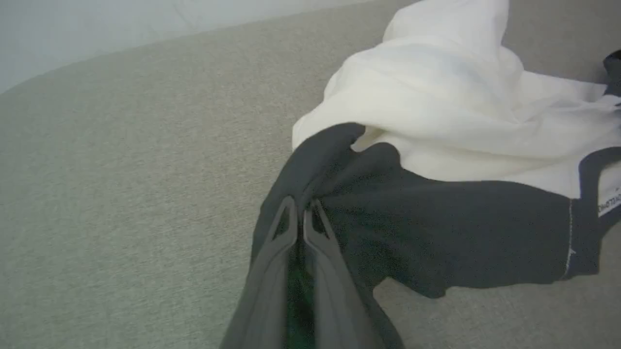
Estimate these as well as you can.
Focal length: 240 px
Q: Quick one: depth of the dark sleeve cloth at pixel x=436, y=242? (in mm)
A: 149 mm.
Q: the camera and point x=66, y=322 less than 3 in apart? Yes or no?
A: No.
